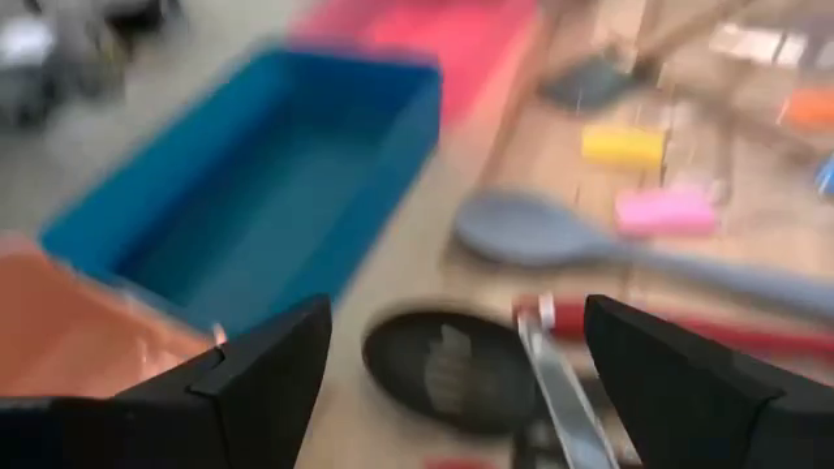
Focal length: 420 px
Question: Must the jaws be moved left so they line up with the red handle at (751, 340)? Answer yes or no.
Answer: No

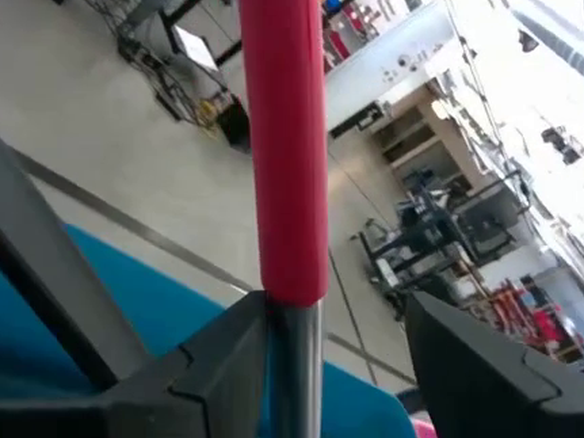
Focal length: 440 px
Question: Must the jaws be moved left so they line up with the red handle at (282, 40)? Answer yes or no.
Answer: Yes

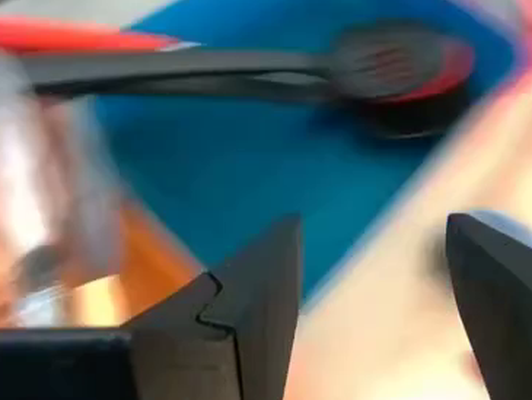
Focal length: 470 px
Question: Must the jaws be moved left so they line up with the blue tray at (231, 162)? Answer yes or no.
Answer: Yes

